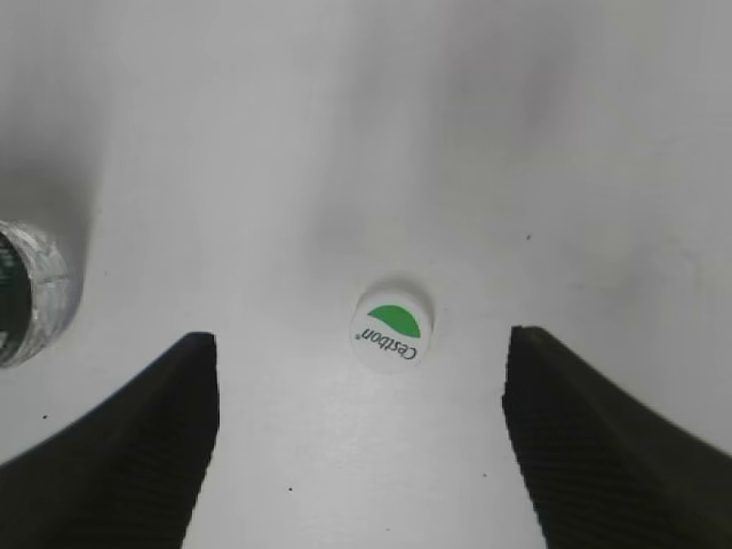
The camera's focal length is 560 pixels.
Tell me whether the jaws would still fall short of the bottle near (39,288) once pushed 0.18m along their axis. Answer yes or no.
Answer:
no
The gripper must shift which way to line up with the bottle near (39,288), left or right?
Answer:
left
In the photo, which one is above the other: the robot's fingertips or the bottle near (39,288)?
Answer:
the bottle near (39,288)
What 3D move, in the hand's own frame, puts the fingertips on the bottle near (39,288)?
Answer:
left by 0.116m, down by 0.023m, forward by 0.085m
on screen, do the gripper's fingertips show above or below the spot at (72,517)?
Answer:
above
